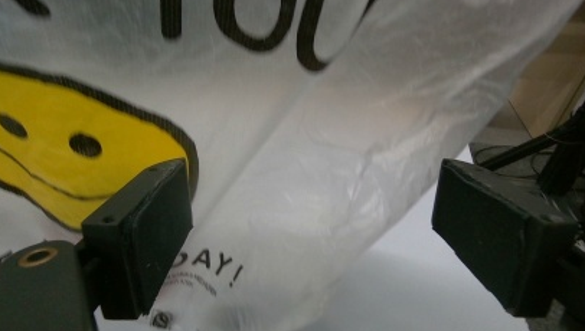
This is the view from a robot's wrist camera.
Euclidean the point at (506,197)–the point at (381,274) (centimetres): 18.4
the point at (484,197) z distance from camera (centimetres): 7.4
more remote of the point at (582,179) and the point at (438,268): point at (582,179)
camera range to the point at (381,274) (centimetres): 23.6
the point at (362,291) range from camera (centimetres): 22.6
the point at (149,229) observed depth (centimetres): 7.6
the point at (506,197) distance to camera (centimetres): 6.9
